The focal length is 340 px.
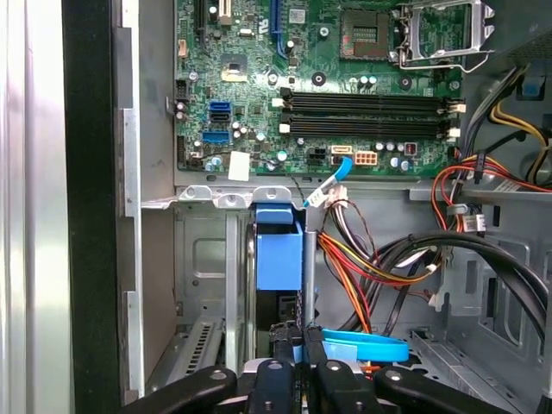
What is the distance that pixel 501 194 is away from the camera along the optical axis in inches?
9.36

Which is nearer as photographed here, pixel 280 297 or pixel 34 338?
pixel 280 297

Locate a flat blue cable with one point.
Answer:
(362, 348)

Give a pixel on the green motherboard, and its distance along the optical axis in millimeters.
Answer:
[345,86], 291 millimeters

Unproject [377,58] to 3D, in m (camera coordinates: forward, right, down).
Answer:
(0.289, 0.086, -0.130)

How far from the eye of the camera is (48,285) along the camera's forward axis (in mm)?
311

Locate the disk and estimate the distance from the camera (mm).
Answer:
[280,250], 157 mm

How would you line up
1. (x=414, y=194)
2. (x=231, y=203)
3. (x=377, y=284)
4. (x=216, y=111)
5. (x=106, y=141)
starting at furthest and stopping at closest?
(x=414, y=194), (x=216, y=111), (x=377, y=284), (x=231, y=203), (x=106, y=141)

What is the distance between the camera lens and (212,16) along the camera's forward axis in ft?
0.91

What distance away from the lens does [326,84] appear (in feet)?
0.95

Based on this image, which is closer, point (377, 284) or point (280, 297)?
point (280, 297)

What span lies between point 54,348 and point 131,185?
267 millimetres

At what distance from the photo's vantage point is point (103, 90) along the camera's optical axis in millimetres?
132

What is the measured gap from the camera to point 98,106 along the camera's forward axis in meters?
0.13

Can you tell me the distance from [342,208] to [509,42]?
0.575ft

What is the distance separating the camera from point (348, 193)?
0.31m

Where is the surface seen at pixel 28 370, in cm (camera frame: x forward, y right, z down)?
(31.6, -23.2, 14.9)

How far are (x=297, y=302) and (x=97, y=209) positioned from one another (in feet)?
0.32

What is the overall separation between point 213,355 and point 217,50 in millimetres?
242

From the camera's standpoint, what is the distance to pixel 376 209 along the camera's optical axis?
1.021ft
